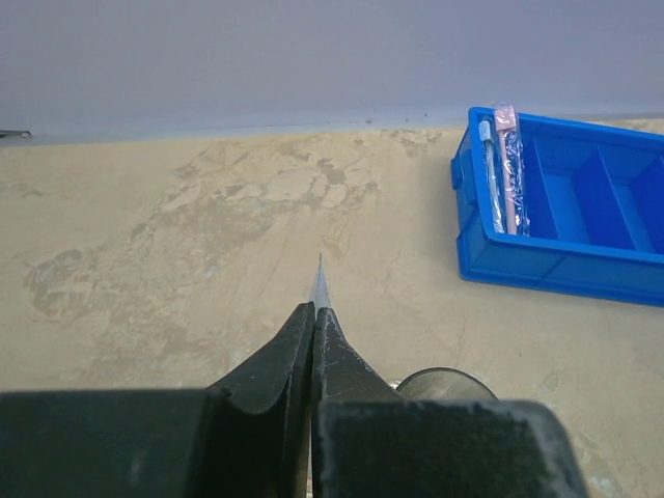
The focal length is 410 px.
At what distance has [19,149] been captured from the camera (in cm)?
48.6

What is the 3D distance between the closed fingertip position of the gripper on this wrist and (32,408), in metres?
0.117

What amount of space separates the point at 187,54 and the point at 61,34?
0.417 ft

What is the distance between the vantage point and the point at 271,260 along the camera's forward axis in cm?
43.4

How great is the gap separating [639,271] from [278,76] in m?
0.466

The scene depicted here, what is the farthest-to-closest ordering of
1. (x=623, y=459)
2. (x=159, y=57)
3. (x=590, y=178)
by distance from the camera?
(x=590, y=178)
(x=159, y=57)
(x=623, y=459)

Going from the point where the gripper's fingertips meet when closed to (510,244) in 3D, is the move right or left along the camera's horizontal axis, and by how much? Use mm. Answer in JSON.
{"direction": "right", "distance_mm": 169}

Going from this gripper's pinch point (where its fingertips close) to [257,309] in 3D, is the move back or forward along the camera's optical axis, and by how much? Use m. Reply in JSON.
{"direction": "forward", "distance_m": 0.253}

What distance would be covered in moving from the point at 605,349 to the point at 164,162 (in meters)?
0.542

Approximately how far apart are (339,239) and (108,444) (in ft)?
1.408

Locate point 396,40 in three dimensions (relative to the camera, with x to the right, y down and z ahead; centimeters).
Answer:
(7.4, -26.7, 50.8)

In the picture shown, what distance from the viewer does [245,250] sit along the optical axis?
43.8cm

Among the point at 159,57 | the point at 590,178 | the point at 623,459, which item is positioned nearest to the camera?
the point at 623,459

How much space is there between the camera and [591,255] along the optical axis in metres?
0.378

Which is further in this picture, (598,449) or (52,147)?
(52,147)

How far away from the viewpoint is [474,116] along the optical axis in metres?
0.471

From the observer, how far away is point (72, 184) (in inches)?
18.30

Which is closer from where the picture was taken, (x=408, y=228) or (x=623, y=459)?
(x=623, y=459)

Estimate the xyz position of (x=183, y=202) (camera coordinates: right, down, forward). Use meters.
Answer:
(-0.179, -0.057, 0.465)

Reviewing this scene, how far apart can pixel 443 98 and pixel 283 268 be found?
363 mm

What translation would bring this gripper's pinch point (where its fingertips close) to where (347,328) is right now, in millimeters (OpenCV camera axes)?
(17, 51, 252)

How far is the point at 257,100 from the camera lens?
540mm

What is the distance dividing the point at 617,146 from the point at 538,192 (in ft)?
0.439

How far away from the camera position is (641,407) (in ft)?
1.262

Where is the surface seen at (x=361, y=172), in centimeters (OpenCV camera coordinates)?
(2.9, -10.2, 52.0)

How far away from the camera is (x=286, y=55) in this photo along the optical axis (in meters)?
0.497

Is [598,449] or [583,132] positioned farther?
[583,132]
